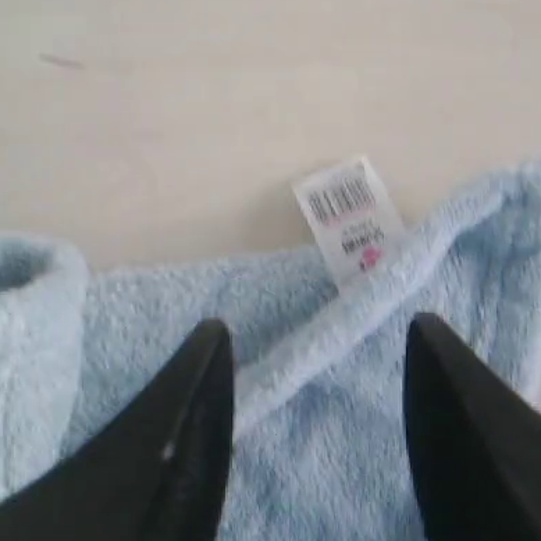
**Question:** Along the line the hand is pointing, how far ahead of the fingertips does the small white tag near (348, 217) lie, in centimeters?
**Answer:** 11.2 cm in the pointing direction.

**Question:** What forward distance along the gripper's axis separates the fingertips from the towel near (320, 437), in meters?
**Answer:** Approximately 0.073 m.

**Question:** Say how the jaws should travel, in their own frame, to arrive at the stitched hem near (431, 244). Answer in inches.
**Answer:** The hand-frame displacement from the fingertips to the stitched hem near (431, 244) is 1.6 in to the right, 1.0 in down and 4.1 in forward.

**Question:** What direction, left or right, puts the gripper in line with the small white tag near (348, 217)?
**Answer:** Right.

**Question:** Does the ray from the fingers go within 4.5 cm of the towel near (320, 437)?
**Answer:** no

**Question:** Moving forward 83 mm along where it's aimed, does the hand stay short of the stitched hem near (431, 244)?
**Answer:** yes

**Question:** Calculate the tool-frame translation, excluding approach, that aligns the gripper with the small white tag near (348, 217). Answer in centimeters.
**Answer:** The gripper should go 1.2 cm to the right and 2.0 cm down.

